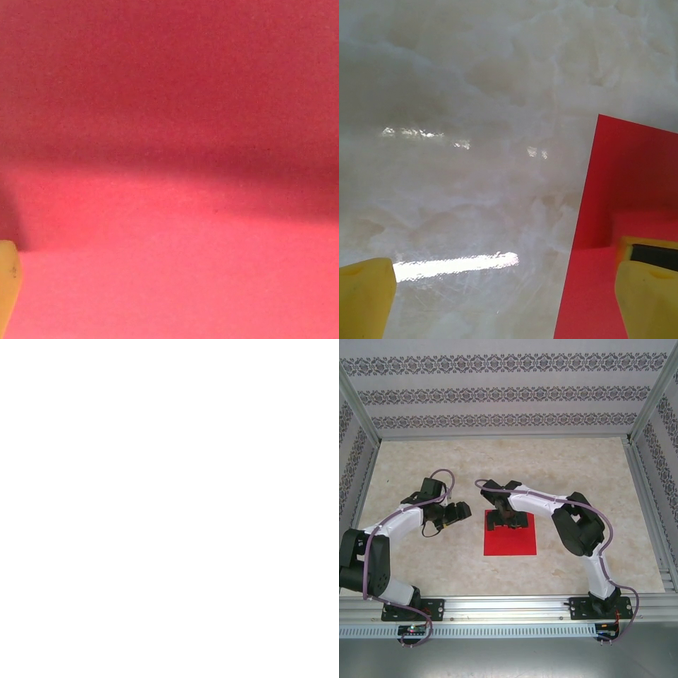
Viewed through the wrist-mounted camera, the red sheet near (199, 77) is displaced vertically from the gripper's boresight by 45 mm up.
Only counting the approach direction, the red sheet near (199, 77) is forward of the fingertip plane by 8 mm.
